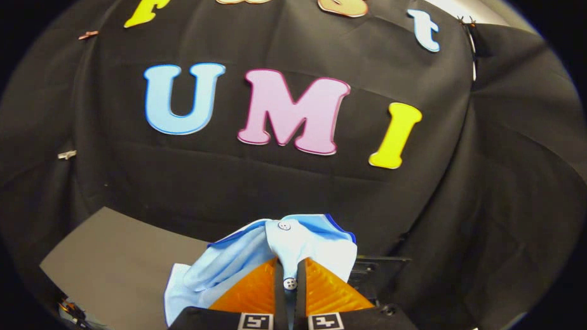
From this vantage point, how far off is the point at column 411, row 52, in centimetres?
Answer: 57.6 centimetres
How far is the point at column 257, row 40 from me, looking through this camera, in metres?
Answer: 0.549 metres
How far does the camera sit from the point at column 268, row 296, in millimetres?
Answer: 82 millimetres
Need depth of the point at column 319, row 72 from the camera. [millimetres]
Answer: 608 millimetres
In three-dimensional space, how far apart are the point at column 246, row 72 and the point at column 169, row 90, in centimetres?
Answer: 28.0 centimetres
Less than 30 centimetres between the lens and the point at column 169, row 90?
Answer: no
